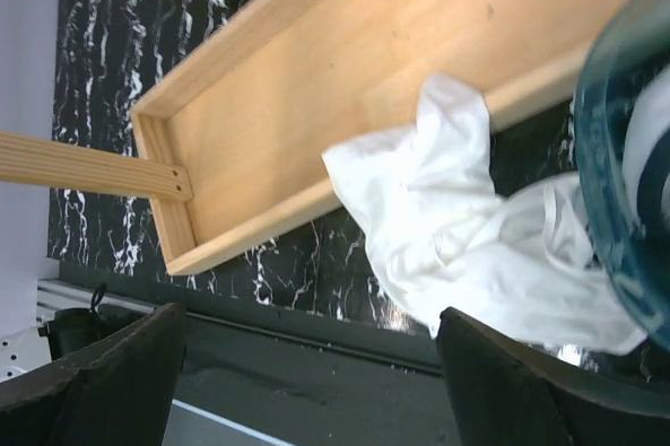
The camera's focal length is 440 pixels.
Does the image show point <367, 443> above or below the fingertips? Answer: Point <367, 443> appears below the fingertips in the image.
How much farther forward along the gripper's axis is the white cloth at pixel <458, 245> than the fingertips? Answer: 17.8 cm.
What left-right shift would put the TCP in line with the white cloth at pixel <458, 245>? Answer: It's 12.9 cm to the right.
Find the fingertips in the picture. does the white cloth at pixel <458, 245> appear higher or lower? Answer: In the picture, the white cloth at pixel <458, 245> appears higher than the fingertips.
